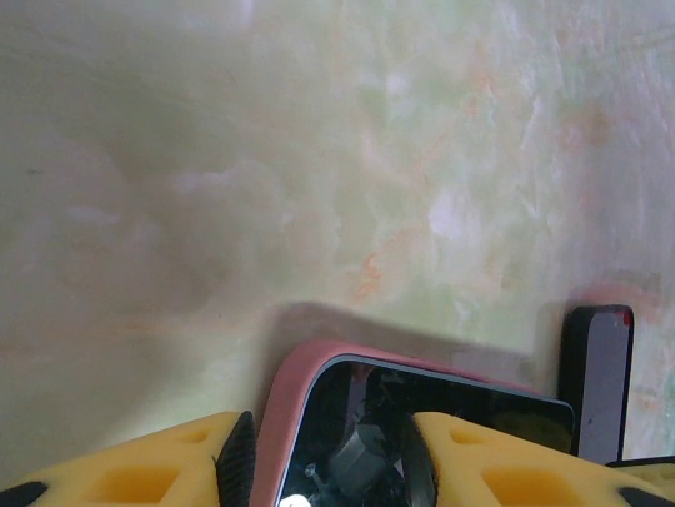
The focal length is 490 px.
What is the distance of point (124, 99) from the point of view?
0.303 feet

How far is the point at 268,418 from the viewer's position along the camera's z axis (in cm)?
11.6

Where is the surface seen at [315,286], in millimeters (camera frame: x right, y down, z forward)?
(-6, 9, 130)

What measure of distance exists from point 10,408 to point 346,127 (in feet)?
0.328

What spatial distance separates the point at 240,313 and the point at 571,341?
0.626 feet

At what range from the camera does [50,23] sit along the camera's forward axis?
0.083 m

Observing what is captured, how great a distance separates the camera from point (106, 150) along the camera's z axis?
91 mm

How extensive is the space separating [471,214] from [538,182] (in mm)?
58

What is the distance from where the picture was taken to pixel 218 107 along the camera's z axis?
0.107 metres

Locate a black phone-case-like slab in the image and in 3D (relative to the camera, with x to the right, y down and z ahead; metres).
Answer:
[599, 377], at (0.133, 0.063, 0.253)

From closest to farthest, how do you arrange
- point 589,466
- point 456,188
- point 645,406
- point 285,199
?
point 589,466
point 285,199
point 456,188
point 645,406

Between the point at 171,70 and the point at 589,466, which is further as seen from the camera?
the point at 171,70

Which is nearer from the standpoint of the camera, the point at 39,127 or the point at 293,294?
the point at 39,127

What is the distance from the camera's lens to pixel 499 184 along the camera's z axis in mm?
196

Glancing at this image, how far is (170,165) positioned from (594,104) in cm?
24.5

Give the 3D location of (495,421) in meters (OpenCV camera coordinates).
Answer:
(0.055, 0.058, 0.171)

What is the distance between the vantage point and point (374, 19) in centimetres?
14.1

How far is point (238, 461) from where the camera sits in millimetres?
87

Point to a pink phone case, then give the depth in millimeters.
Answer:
(283,413), 113 millimeters
